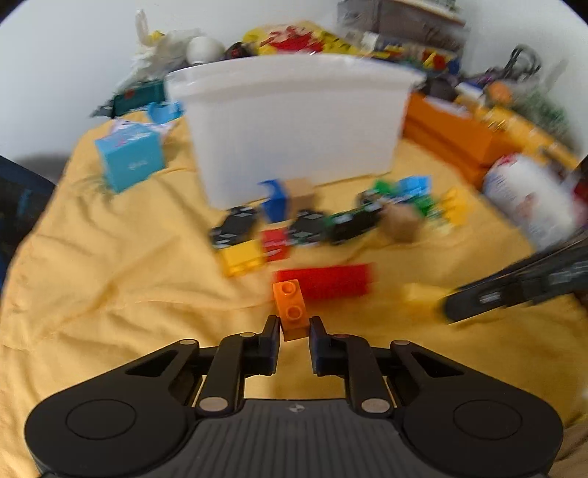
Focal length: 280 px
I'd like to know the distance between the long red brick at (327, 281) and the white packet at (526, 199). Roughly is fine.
It comes to 331mm.

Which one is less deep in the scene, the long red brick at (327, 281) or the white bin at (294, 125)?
The long red brick is nearer.

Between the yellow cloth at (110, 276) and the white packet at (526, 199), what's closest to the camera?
the yellow cloth

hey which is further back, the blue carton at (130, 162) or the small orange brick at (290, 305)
The blue carton is the more distant one.

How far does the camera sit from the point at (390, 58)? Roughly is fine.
The depth is 468mm.

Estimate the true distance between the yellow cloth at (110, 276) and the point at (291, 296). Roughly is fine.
My estimate is 162mm.

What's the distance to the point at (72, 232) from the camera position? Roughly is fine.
The point at (72, 232) sits about 224mm away.

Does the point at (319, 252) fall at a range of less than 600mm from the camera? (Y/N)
Y

